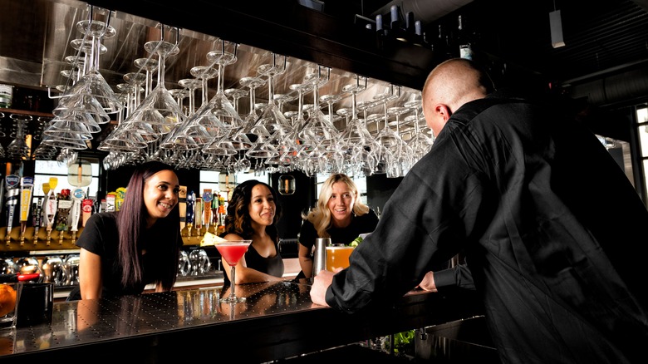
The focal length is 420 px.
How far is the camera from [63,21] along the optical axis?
57.4 inches

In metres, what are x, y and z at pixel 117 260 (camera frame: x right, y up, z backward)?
(-1.11, -0.42, -2.25)

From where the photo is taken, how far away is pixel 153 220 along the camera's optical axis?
8.11ft

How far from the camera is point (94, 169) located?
726cm

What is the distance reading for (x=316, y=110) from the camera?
196 cm

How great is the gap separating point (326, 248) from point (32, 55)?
5.04 ft

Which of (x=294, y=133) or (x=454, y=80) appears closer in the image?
(x=454, y=80)

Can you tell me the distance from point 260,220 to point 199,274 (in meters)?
1.78

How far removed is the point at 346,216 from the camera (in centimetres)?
336

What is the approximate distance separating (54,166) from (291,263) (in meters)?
4.66

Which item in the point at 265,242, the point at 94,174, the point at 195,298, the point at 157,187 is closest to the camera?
the point at 195,298

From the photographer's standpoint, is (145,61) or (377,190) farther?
(377,190)

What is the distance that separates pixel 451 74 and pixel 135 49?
4.10 feet

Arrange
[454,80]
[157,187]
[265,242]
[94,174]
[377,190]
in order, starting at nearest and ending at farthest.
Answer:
1. [454,80]
2. [157,187]
3. [265,242]
4. [94,174]
5. [377,190]

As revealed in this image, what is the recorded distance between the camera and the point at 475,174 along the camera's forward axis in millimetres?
985

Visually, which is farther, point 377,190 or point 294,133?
point 377,190

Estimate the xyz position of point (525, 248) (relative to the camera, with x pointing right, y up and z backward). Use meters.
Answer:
(0.46, -0.15, -0.95)

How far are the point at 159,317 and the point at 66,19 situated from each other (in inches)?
41.9

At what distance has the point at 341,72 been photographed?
181cm

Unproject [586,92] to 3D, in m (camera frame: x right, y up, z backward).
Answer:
(3.57, 1.22, -5.70)

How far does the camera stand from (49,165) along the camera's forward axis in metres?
7.08

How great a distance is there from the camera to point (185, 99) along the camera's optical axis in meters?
2.56

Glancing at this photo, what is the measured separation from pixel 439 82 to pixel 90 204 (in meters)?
4.80
